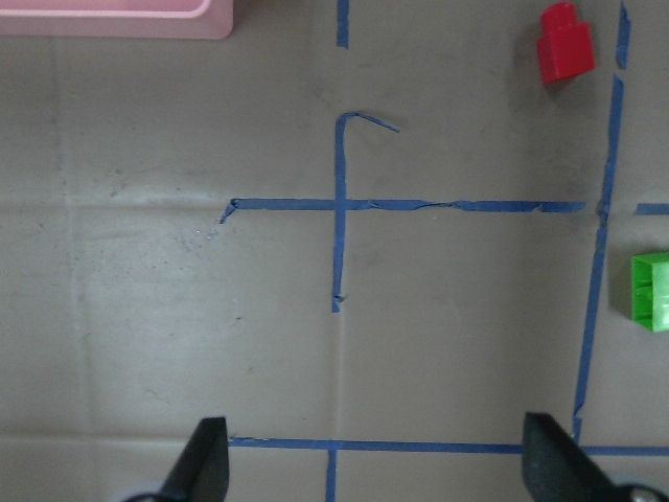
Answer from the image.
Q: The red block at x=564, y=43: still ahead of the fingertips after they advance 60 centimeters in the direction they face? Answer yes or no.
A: No
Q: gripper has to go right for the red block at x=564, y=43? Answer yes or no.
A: Yes
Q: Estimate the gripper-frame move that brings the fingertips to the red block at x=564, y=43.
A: Right by 16.7 centimeters, up by 19.5 centimeters, forward by 24.4 centimeters
